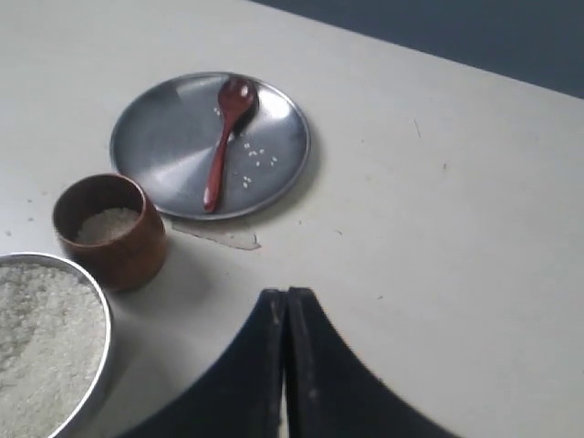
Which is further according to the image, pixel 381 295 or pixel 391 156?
pixel 391 156

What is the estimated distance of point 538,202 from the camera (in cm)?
44.1

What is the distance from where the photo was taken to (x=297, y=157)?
0.448 m

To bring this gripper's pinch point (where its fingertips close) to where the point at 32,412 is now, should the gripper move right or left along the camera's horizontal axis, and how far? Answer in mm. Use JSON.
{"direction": "left", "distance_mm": 149}

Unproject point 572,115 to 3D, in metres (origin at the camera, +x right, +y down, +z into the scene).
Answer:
(0.320, -0.097, 0.516)

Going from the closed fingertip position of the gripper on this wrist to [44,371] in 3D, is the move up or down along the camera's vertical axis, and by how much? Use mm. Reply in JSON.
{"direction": "down", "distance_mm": 75}

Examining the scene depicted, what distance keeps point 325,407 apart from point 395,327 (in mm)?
313

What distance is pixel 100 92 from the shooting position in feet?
1.661

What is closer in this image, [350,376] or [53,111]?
[350,376]

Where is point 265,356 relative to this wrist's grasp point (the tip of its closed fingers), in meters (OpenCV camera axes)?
(-0.004, -0.004, -0.038)

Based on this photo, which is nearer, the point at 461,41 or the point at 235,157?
the point at 235,157

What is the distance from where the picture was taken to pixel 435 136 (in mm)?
488

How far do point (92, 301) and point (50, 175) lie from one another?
18.1cm

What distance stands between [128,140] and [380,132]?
0.860ft

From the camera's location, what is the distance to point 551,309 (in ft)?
1.231

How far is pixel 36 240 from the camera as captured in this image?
1.296ft

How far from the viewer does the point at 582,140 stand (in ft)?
1.617

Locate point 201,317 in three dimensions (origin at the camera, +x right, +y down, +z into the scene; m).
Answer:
(-0.071, 0.093, 0.359)

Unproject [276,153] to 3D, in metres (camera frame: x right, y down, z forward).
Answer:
(-0.015, -0.048, 0.459)

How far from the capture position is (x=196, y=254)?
392mm

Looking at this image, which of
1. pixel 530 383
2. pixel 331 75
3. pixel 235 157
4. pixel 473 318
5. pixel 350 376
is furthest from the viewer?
pixel 331 75

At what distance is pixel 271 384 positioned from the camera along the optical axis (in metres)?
0.073

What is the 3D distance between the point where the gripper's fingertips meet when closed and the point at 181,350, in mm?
252

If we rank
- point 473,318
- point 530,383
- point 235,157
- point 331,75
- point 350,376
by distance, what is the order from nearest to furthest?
point 350,376
point 530,383
point 473,318
point 235,157
point 331,75

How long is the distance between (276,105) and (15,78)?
299 millimetres

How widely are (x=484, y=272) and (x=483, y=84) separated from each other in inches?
10.15

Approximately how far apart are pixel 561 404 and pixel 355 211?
21.7 cm
